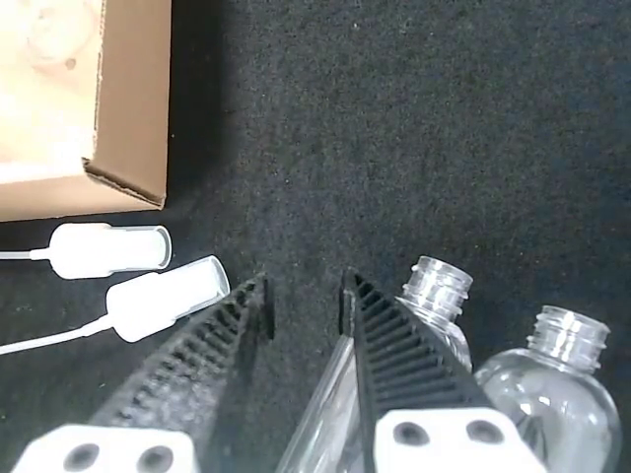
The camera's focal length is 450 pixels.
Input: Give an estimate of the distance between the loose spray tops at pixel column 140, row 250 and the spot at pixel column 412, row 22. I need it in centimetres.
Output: Looks like 15cm.
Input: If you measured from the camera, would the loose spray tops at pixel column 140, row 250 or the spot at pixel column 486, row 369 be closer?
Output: The spot at pixel column 486, row 369 is the nearer one.
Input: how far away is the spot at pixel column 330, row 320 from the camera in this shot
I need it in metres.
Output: 0.17m or so.
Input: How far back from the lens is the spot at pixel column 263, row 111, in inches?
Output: 8in from the camera.
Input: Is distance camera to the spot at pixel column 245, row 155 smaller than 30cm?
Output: Yes.
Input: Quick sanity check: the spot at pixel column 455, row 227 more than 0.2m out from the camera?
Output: No.
